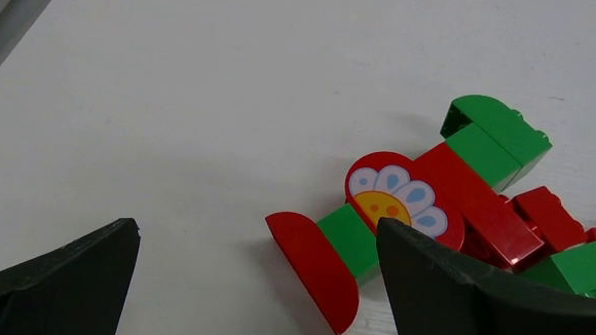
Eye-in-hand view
Q: Which way sideways should the green lego at pixel (471, 143) move so that it sits halfway across the photo horizontally?
Options: right | left
A: left
Q: camera fixed. does the green brick at pixel (526, 143) move left or right to get centred horizontally?
Options: left | right
A: left
